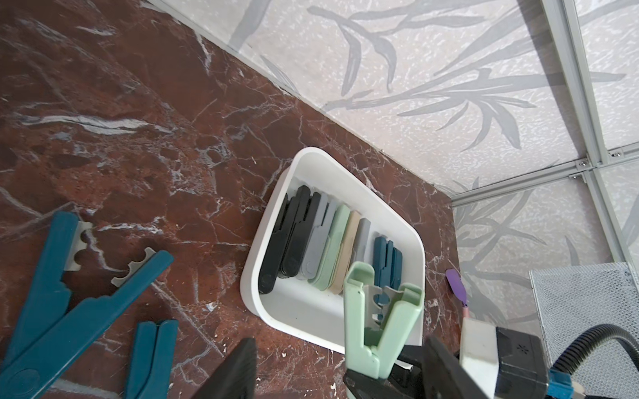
1. Determine the distance from the point at (x=242, y=20) to the point at (x=217, y=255). I need it in centimeters. Round it. Digits only.
34
2. Determine the distance from the point at (x=338, y=188) to the point at (x=285, y=293). I need it in centimeters. Round it. Digits only.
19
3. Determine the distance from the point at (x=222, y=319) to the point at (x=82, y=324). I need it in centimeters. Round it. Digits only.
13
